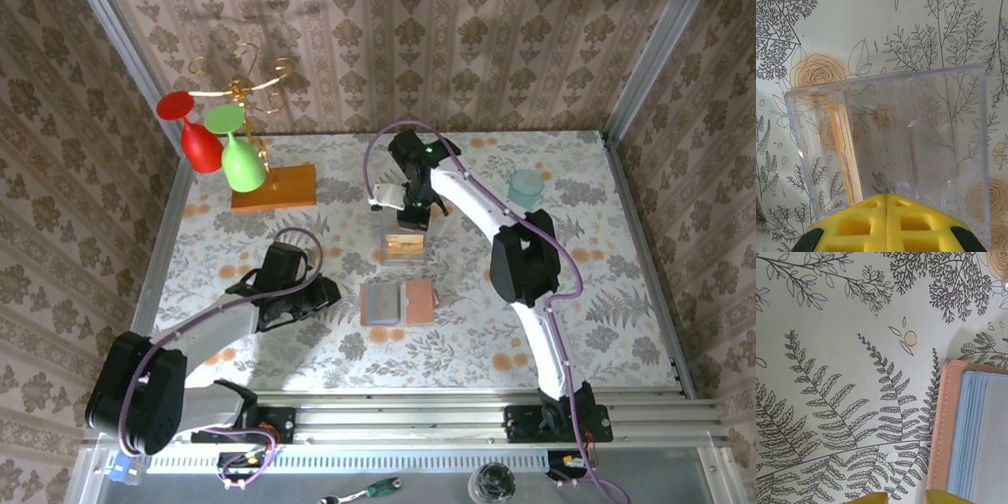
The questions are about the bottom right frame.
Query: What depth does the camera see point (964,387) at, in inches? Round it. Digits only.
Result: 6
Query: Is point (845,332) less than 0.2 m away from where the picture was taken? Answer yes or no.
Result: Yes.
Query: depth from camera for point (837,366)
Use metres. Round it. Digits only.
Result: 0.12
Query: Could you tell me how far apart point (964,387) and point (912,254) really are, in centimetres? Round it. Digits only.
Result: 7
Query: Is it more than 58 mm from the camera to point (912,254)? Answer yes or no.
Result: Yes.
